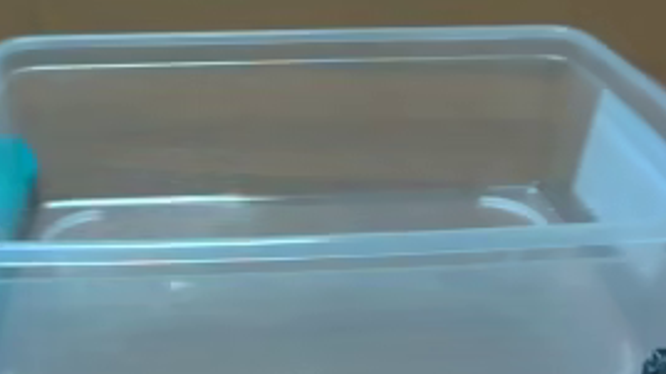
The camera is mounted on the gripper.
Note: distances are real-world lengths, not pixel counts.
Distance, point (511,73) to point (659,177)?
Around 10.0 cm
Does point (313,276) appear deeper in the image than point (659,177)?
No
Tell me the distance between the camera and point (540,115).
Around 45.5 cm
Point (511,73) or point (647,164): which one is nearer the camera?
Point (647,164)
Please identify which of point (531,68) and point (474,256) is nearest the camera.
Point (474,256)
